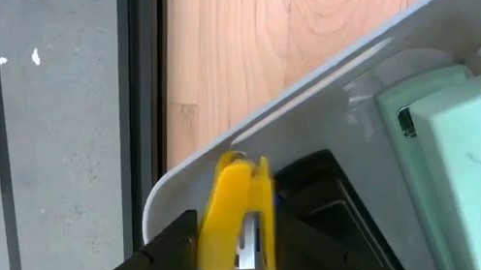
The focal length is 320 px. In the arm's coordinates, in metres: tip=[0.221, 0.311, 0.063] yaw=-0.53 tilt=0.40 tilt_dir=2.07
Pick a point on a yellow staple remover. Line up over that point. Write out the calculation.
Yellow staple remover: at (235, 216)
Where the gripper would land: (232, 220)
Offset right in the image ≈ 0.005 m
Offset up in the image ≈ 0.007 m
Image right, in the arm's axes = (cos(yaw), sin(yaw)) = (cos(-0.53), sin(-0.53)) = (0.863, -0.506)
Image up, in the arm's axes = (-sin(yaw), cos(yaw)) = (0.506, 0.863)
Move = offset right * image right + offset up * image up = 0.005 * (0.863, -0.506) + 0.007 * (0.506, 0.863) = (0.008, 0.004) m
Goal = tip + move = (0.221, 0.311) + (0.008, 0.004) = (0.229, 0.315) m
Length of the move = sqrt(0.008^2 + 0.004^2) = 0.009 m
Lined up already (within 0.02 m)? 0.009 < 0.02, so yes
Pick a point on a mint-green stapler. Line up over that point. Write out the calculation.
Mint-green stapler: at (463, 153)
Where the gripper would land: (232, 220)
Offset right in the image ≈ 0.069 m
Offset up in the image ≈ 0.024 m
Image right, in the arm's axes = (cos(yaw), sin(yaw)) = (cos(-0.53), sin(-0.53)) = (0.863, -0.506)
Image up, in the arm's axes = (-sin(yaw), cos(yaw)) = (0.506, 0.863)
Move = offset right * image right + offset up * image up = 0.069 * (0.863, -0.506) + 0.024 * (0.506, 0.863) = (0.072, -0.014) m
Goal = tip + move = (0.221, 0.311) + (0.072, -0.014) = (0.293, 0.297) m
Length of the move = sqrt(0.072^2 + (-0.014)^2) = 0.073 m
Lined up already (within 0.02 m)? 0.073 >= 0.02, so no
